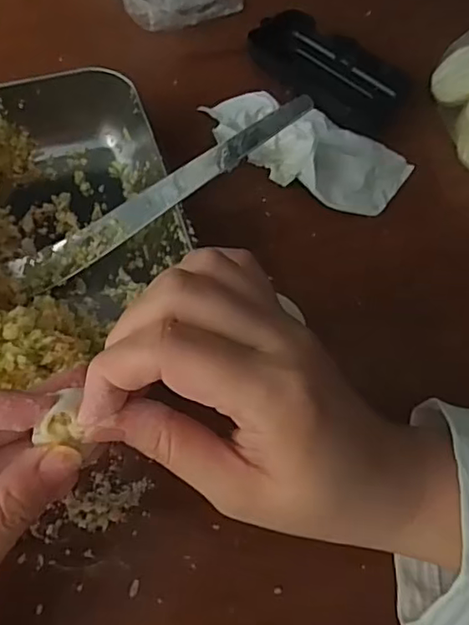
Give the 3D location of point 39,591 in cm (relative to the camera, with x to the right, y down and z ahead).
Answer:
(-8.5, 12.1, 26.4)

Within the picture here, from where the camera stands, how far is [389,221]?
0.361m

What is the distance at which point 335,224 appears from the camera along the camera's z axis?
355mm

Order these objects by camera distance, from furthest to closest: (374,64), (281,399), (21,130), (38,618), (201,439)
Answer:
(374,64) > (21,130) > (38,618) > (201,439) > (281,399)

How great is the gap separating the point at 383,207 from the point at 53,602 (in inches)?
10.78

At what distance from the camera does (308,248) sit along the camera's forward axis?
349 millimetres

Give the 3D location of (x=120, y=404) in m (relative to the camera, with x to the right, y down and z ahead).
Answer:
(-0.039, 0.032, 0.206)

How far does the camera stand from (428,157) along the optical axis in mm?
385

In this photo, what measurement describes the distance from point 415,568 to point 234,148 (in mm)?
212

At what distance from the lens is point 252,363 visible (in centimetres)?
19.2

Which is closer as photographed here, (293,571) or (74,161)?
(293,571)

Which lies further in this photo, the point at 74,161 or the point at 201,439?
the point at 74,161

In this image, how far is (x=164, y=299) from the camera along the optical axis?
0.656 feet

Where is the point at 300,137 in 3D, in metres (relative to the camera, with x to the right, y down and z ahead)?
(0.038, -0.101, 0.338)

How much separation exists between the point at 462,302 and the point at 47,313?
0.232 metres

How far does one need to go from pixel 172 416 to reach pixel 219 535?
94mm

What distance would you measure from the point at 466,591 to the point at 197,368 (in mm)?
129

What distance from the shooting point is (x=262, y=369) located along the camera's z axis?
19.1 centimetres

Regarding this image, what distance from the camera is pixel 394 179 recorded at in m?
0.370

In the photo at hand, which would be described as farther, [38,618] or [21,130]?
[21,130]

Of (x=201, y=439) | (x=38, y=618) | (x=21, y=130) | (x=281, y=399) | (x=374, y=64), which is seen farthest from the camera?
(x=374, y=64)

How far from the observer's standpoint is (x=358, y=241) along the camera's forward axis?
0.355m

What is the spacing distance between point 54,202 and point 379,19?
28.8 cm
